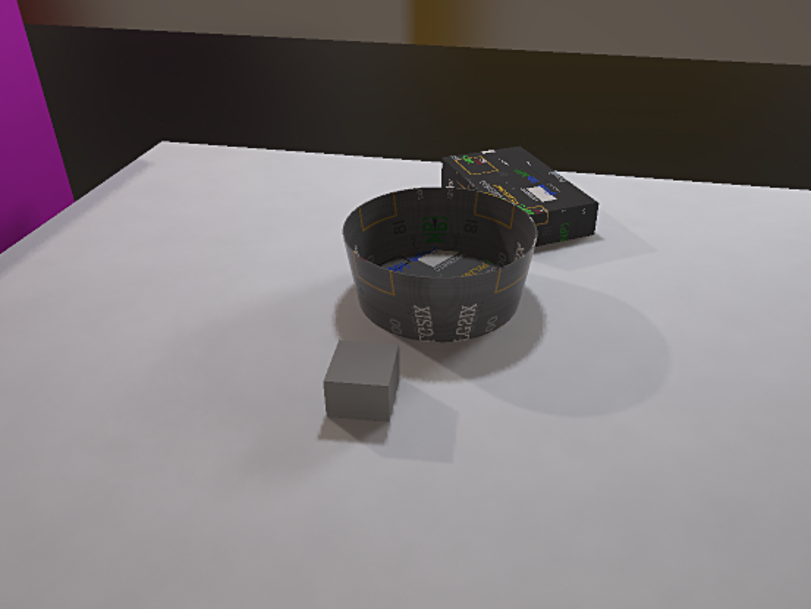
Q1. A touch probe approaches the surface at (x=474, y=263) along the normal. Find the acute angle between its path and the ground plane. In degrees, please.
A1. 88

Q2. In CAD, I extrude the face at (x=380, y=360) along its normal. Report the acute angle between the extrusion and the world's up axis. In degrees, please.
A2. 0

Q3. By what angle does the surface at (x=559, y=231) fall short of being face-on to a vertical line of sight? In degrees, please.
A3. 90

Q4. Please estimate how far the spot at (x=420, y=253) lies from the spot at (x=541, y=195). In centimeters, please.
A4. 12.8

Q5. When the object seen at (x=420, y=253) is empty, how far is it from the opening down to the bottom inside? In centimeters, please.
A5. 5.7

